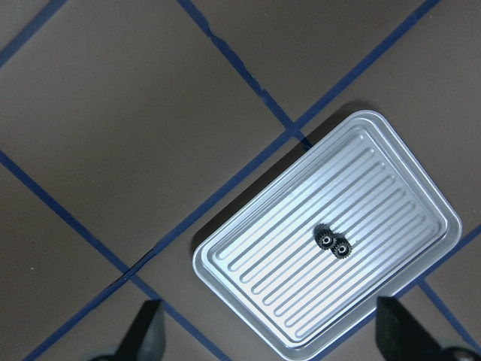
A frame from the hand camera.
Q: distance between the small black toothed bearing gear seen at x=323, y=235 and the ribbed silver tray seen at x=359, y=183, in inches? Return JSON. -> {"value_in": 2.7}
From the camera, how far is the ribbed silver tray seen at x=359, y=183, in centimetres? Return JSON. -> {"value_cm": 38.3}
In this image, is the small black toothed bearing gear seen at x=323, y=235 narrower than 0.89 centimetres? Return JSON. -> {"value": false}
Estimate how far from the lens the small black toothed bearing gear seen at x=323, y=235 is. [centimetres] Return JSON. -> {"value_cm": 38.3}
